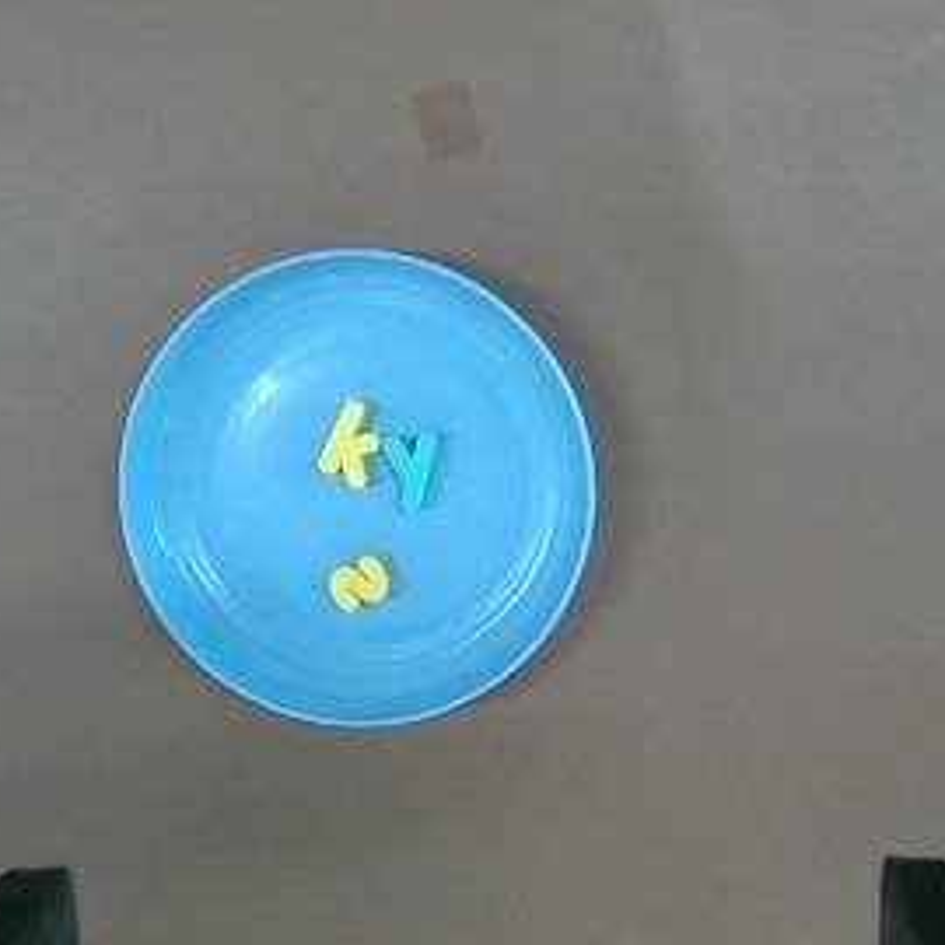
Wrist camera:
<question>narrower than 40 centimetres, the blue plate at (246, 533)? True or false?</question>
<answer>true</answer>
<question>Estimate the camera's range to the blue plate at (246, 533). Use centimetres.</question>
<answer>58 centimetres</answer>
